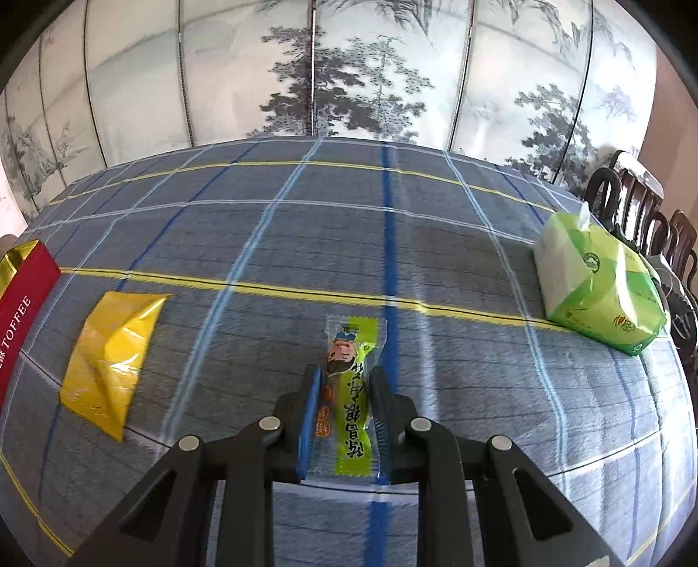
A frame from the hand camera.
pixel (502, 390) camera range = 12 centimetres
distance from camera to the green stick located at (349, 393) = 11 centimetres
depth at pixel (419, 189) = 27 centimetres
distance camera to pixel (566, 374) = 13 centimetres
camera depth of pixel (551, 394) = 12 centimetres
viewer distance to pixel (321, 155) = 33 centimetres
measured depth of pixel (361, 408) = 10 centimetres
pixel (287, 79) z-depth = 62 centimetres
